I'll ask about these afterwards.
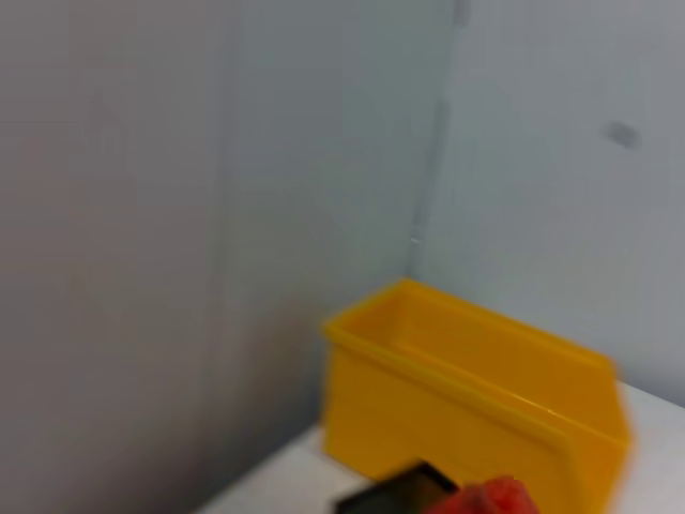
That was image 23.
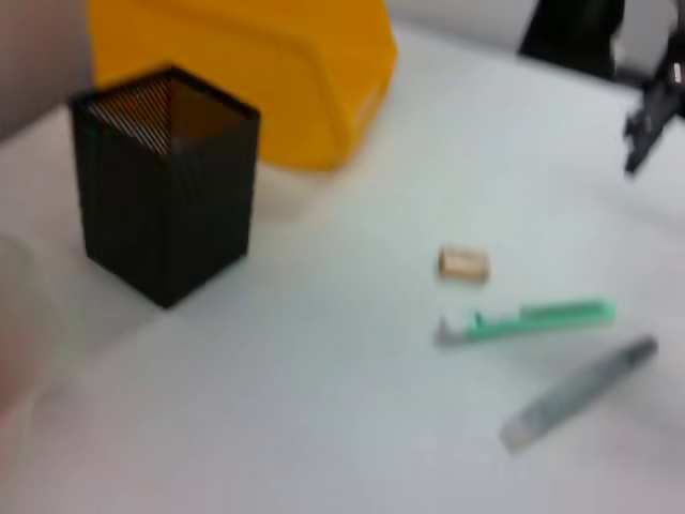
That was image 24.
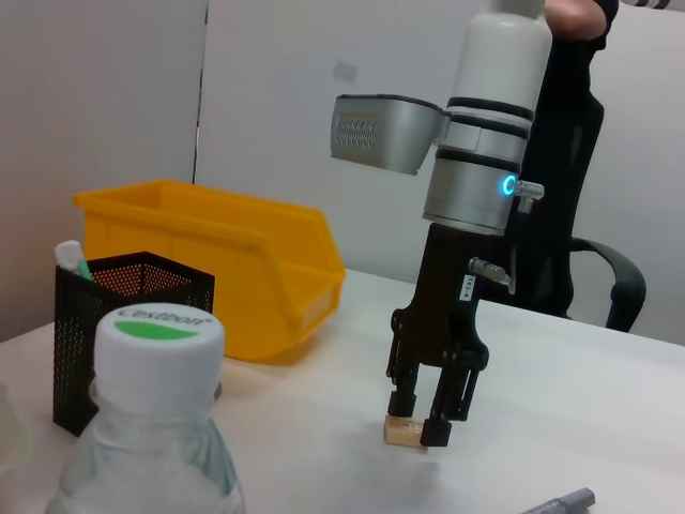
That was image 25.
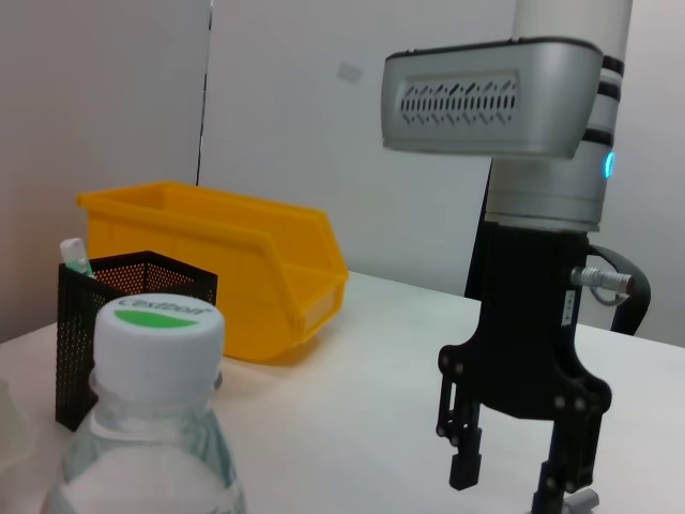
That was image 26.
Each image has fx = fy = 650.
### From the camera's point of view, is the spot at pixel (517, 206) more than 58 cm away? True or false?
false

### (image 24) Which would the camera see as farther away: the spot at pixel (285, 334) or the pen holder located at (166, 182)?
spot at pixel (285, 334)

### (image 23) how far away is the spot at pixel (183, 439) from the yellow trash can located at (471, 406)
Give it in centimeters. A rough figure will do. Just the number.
22

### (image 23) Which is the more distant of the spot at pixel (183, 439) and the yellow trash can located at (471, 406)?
spot at pixel (183, 439)

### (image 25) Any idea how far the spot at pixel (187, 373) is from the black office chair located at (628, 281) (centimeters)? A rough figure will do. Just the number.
135

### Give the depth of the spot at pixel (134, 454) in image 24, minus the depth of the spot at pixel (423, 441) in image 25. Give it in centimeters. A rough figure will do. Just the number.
-12

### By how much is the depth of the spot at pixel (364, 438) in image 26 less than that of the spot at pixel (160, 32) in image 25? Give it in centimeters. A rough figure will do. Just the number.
30

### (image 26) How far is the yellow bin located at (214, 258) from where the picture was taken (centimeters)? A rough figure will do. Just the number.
54

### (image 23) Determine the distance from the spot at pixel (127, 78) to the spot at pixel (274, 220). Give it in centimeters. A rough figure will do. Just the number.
19

